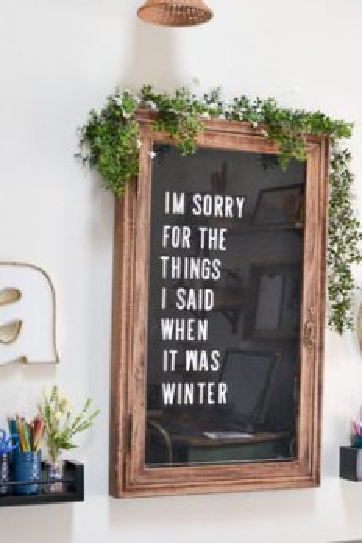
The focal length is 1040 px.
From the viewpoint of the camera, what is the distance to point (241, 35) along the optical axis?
3.04 m

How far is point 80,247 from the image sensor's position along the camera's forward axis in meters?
2.79

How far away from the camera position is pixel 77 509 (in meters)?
2.73

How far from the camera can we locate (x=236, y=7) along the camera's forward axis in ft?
9.97

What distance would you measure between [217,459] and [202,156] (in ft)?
2.77

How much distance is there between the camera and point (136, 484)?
276 cm

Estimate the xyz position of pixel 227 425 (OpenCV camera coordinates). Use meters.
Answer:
(0.13, 0.43, 2.90)

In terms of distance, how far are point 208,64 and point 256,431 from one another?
3.44ft

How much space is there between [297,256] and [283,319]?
0.62 ft

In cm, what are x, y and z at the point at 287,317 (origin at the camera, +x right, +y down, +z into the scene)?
(31, 13, 301)

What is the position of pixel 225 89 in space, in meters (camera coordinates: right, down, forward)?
(0.13, -0.51, 3.00)

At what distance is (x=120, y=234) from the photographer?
279 cm

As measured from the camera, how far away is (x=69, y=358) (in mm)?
2758

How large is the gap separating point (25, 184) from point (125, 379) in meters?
0.57

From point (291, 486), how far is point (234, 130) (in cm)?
103

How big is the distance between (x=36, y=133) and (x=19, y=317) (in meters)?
0.48

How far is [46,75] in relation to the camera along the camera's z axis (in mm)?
2771

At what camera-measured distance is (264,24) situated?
3074mm
